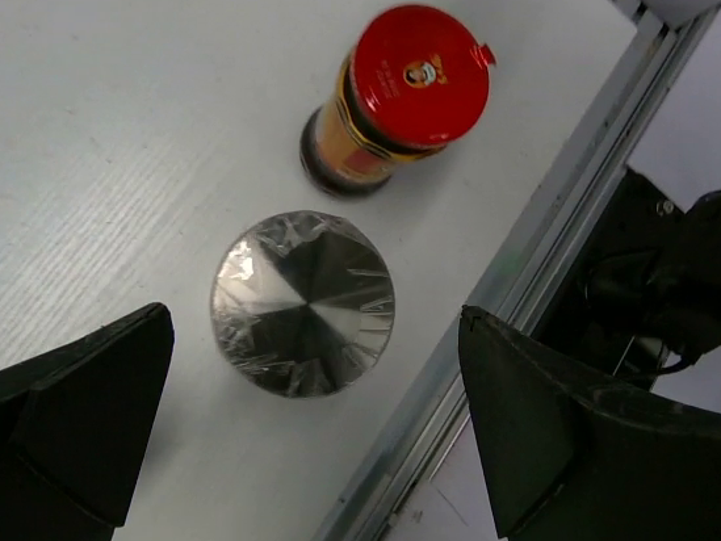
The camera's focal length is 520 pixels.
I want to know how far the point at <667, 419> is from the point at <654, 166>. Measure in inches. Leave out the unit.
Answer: 16.5
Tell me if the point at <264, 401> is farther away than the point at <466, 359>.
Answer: yes
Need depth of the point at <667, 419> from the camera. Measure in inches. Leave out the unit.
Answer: 2.8
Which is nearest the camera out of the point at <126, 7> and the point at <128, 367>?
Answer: point at <128, 367>
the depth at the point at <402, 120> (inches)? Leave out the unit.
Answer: 8.7
